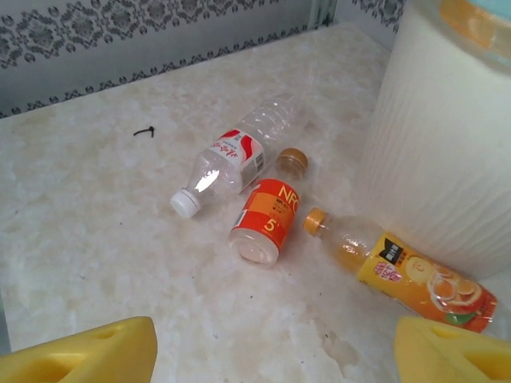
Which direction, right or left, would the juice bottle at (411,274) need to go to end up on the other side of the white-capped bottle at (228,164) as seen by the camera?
left
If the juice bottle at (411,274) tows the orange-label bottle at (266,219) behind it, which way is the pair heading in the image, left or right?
right
